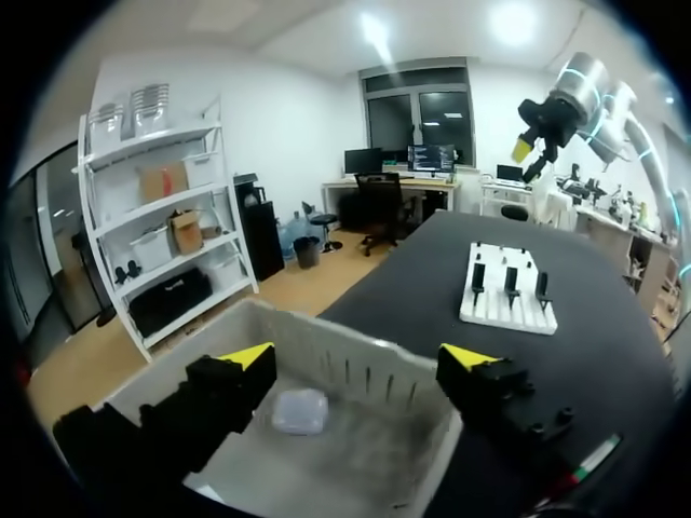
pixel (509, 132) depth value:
198.2 cm
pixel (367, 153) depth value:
274.5 cm
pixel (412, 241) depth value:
58.0 cm
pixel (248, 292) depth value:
186.9 cm
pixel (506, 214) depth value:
178.2 cm
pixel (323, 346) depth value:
19.0 cm
